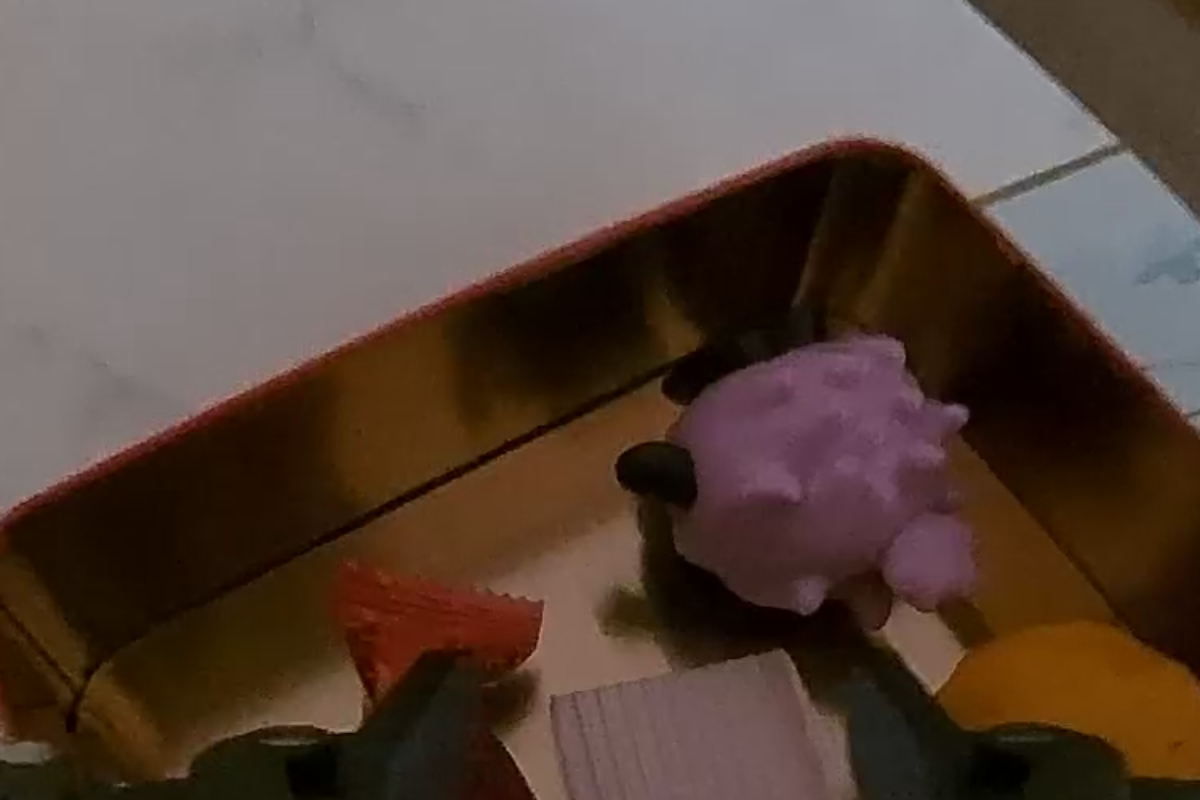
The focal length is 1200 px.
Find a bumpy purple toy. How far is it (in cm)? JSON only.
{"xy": [800, 476], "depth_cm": 18.6}
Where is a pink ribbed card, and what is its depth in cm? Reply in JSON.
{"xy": [693, 773], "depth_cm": 19.3}
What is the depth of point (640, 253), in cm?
20.5
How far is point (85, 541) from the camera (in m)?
0.169
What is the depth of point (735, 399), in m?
0.193
